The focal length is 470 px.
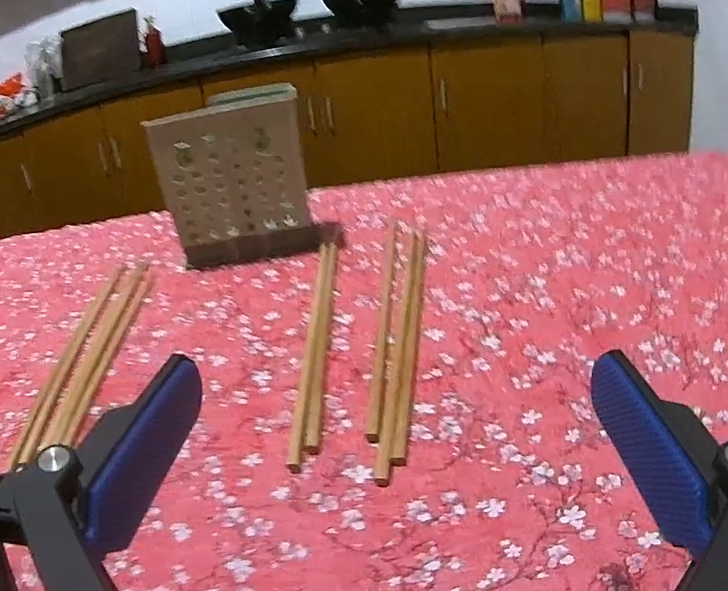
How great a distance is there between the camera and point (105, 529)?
6.6 centimetres

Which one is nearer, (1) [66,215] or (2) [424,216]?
(2) [424,216]

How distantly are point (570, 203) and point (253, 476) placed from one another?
400 mm

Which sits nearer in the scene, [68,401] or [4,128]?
[68,401]

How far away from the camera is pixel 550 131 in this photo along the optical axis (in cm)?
154.3

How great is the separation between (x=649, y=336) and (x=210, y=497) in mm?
275

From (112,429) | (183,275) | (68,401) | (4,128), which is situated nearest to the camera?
(112,429)

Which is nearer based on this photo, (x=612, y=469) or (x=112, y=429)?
(x=112, y=429)

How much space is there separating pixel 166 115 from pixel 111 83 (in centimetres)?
35.4

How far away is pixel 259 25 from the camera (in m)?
1.43

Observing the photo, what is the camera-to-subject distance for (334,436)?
24.5cm

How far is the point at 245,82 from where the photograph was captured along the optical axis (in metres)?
1.36

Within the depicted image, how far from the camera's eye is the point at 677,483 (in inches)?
2.65

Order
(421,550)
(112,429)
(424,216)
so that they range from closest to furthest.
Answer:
(112,429) → (421,550) → (424,216)

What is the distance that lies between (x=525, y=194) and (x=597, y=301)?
21.5cm

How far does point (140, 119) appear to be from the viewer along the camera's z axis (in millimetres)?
1372

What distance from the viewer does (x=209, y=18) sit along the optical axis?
1689 mm

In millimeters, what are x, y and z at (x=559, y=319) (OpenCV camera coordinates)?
(130, 19, 297)

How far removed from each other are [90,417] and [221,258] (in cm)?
20.4

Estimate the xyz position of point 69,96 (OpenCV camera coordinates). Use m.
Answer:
(-1.150, -0.706, 1.426)

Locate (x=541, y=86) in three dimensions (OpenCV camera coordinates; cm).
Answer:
(62.0, -72.2, 144.8)

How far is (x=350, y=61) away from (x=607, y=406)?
57.88 inches

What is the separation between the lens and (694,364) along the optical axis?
23.5cm
